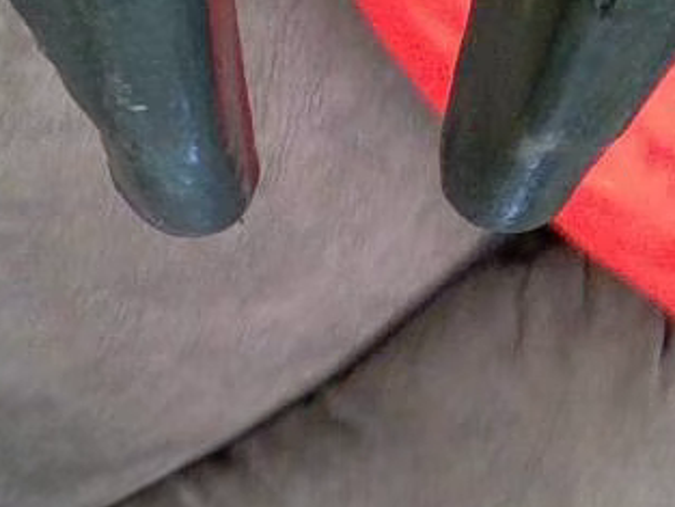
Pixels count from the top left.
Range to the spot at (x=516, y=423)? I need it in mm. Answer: It's 352 millimetres away.
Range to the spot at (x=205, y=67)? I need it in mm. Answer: It's 68 millimetres away.
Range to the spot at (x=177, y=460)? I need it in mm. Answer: It's 435 millimetres away.
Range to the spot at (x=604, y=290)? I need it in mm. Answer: It's 358 millimetres away.
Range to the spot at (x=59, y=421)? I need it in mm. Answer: It's 380 millimetres away.
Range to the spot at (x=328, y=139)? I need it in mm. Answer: It's 316 millimetres away.
